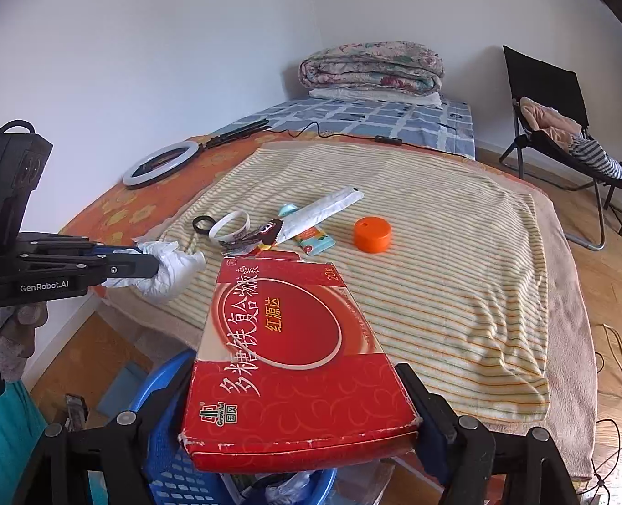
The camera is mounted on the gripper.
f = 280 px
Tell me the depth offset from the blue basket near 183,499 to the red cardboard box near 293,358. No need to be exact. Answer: That's about -13 cm.
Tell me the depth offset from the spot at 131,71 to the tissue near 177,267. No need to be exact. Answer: That's about -45 cm.
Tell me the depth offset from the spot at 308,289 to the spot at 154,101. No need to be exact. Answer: That's about 64 cm.
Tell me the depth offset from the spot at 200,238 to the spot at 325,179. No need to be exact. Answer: That's about 9 cm.
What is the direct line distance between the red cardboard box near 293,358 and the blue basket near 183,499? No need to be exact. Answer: Approximately 33 cm.
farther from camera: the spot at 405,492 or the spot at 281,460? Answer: the spot at 405,492
